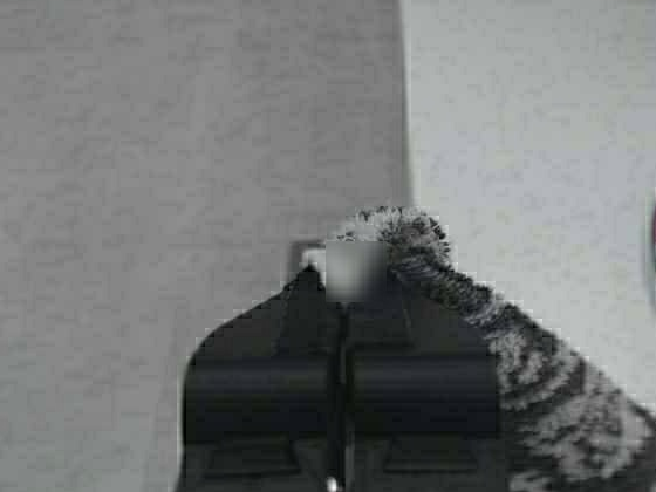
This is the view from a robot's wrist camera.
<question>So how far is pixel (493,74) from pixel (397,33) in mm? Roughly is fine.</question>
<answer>Around 75 millimetres.</answer>
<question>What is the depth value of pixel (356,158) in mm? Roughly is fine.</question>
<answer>Depth: 403 millimetres.</answer>
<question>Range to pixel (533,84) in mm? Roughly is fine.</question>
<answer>Maybe 411 millimetres.</answer>
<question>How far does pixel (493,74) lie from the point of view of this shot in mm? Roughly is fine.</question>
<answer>That's 422 millimetres.</answer>
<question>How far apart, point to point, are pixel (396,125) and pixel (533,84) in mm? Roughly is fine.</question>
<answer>Approximately 81 millimetres.</answer>
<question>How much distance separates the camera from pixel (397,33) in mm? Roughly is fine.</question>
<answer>Looks like 463 millimetres.</answer>
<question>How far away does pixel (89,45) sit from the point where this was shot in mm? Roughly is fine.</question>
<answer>Somewhere near 511 millimetres.</answer>
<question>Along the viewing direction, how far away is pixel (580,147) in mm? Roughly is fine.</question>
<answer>374 millimetres from the camera.</answer>
